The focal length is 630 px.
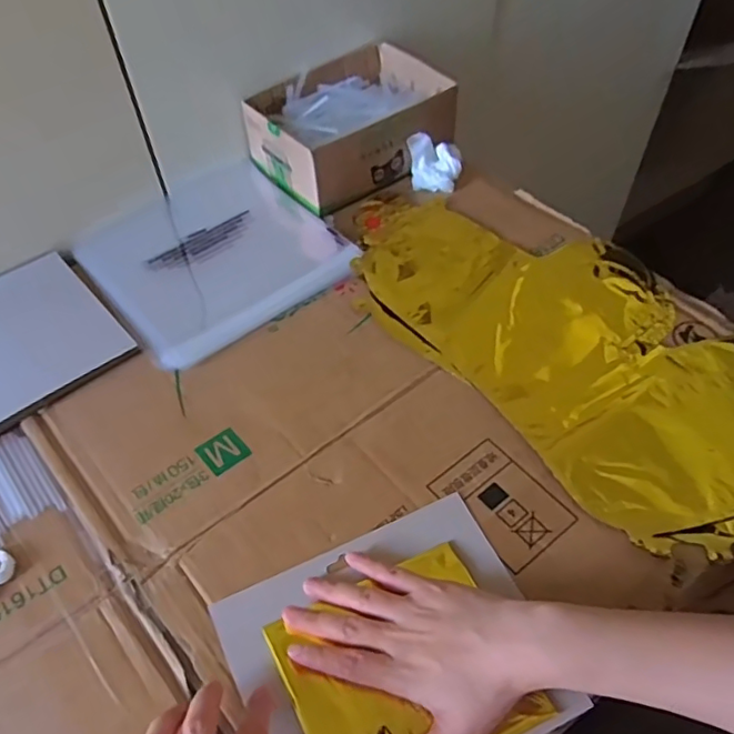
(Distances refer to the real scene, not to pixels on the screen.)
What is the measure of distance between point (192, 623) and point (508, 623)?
8.02 inches

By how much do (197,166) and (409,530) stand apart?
0.482m

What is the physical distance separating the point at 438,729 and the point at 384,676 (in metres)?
0.042

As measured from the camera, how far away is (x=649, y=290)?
0.588 metres

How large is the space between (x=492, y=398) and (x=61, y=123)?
1.602ft

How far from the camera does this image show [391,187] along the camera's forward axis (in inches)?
27.74

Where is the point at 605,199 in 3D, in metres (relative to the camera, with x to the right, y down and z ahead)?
(0.497, -0.338, 1.391)

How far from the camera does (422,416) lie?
0.502 metres

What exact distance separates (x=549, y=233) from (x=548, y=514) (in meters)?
0.306

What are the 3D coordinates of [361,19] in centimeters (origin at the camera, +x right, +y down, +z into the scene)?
(-0.7, -37.6, 76.0)

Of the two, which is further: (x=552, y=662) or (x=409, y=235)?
(x=409, y=235)

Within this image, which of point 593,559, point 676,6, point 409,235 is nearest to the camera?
point 593,559

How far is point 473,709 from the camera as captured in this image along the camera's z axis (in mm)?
338

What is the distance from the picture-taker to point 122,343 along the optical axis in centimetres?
55.5

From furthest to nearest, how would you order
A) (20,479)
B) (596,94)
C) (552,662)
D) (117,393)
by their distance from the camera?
(596,94) → (117,393) → (20,479) → (552,662)

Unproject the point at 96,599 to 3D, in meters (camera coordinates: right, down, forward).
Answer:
(-0.184, 0.159, 0.409)

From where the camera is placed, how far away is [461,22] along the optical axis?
0.813 meters

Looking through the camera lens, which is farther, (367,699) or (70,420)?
(70,420)

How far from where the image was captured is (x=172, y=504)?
0.454 metres

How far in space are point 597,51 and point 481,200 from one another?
74.6 cm

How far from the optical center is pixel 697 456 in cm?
48.4

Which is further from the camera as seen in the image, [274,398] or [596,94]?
[596,94]

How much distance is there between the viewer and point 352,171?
0.655 m
